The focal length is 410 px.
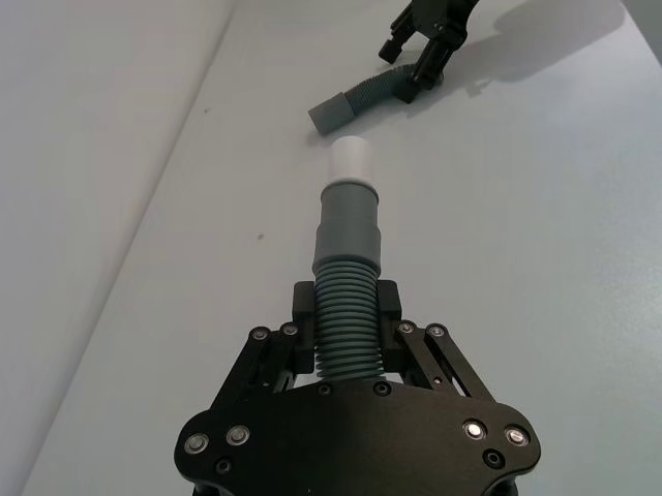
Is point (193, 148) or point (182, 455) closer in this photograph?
point (182, 455)

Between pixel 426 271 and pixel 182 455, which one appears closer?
pixel 182 455

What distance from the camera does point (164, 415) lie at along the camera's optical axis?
267 mm

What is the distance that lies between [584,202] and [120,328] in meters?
0.352

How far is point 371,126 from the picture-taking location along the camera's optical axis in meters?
0.375

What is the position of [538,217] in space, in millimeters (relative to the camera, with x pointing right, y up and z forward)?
(135, 21, 262)

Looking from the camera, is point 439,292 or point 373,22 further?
point 373,22

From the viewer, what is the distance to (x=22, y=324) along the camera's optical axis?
0.317 m

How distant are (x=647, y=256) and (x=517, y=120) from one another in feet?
0.454

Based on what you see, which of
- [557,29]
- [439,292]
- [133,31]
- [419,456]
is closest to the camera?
[419,456]

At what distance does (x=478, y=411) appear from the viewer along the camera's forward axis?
0.105 metres

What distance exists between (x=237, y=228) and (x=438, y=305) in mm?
190

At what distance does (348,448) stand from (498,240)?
20.4 cm

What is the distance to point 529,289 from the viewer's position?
0.776 ft

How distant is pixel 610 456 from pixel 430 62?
1.005 feet

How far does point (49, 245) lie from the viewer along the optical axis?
1.147ft

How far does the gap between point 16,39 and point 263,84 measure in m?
0.249

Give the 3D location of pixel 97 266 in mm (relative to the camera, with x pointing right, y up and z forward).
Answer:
(-227, -16, 396)

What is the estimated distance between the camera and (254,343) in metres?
0.139

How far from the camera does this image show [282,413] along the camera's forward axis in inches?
4.12

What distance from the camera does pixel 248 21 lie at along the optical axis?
64.6 centimetres

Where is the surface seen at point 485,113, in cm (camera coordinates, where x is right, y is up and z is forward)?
(12.6, 11.0, 32.7)

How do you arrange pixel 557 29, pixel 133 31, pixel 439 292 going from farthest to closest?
pixel 133 31, pixel 557 29, pixel 439 292
